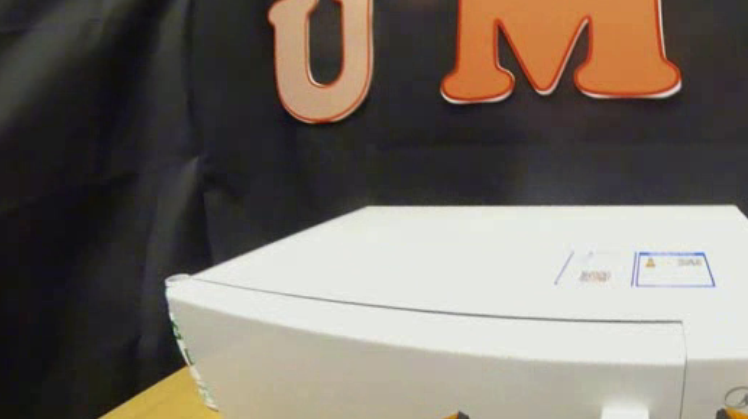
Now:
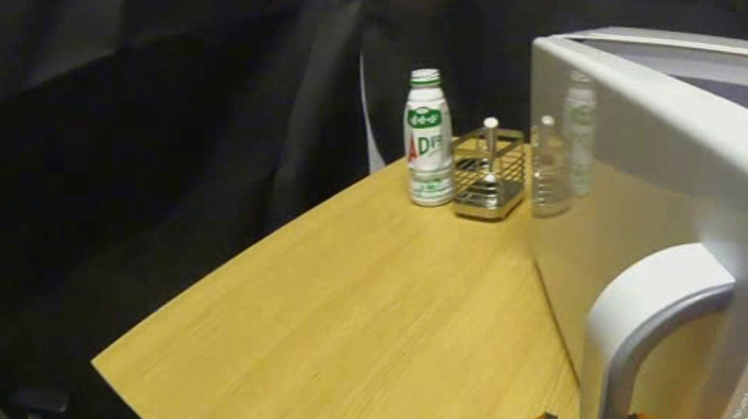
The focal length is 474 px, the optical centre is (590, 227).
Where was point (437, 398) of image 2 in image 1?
out of view
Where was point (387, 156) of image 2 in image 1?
hidden
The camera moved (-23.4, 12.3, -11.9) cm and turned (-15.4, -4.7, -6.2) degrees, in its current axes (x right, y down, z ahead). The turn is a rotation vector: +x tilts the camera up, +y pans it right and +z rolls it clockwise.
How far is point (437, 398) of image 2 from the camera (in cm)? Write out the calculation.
Match in image 1: out of view, so can't triangulate
Estimated depth ≈ 31.1 cm
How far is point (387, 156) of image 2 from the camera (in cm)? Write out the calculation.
Match in image 1: hidden, so can't triangulate
Estimated depth ≈ 109.7 cm
